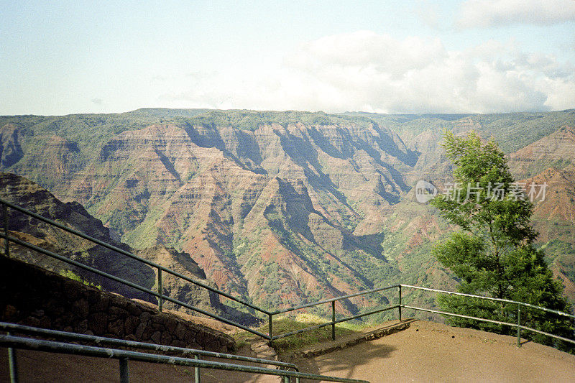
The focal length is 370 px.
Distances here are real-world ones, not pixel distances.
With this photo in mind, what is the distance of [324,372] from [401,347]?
80.0 inches

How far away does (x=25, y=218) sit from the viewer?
49.4 meters

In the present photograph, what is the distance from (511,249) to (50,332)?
64.8ft

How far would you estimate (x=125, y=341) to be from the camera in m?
2.50

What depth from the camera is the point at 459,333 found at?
8570 millimetres

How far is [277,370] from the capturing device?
3.84 metres

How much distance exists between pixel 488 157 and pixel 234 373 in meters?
15.3

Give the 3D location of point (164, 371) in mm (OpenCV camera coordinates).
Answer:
(-1827, 2678, 5566)

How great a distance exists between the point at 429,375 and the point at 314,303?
2.49m

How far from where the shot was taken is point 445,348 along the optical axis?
26.0 feet

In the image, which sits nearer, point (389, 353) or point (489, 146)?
point (389, 353)

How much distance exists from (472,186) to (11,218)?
5171 cm

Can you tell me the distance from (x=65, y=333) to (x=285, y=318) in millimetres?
8966

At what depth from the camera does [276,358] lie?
283 inches

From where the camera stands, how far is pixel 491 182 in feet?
53.6

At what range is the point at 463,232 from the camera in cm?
1803

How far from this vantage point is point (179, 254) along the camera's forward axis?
62031 millimetres

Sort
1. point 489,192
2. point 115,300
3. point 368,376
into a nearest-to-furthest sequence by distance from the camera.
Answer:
point 115,300, point 368,376, point 489,192

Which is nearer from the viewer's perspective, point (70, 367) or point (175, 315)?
point (70, 367)

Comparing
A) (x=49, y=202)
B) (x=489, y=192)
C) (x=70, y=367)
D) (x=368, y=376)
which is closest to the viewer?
(x=70, y=367)

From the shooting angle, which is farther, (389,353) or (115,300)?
(389,353)

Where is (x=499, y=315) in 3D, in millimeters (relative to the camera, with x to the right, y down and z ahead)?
(8726, 5079, 15344)

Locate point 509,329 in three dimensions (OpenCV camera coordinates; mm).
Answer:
(8159, 5078, 13742)
